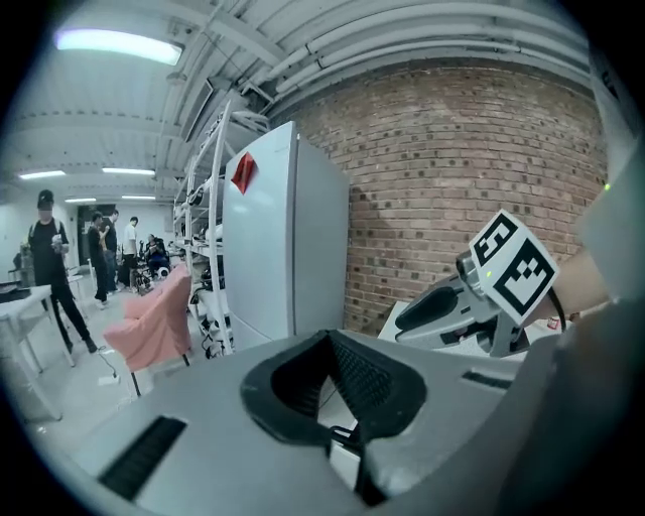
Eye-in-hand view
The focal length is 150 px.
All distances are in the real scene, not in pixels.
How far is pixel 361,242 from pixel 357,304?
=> 17.2 inches
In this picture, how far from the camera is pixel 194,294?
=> 44.2 inches
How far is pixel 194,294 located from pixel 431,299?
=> 65.0 inches
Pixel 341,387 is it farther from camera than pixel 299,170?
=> no
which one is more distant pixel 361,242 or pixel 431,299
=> pixel 361,242
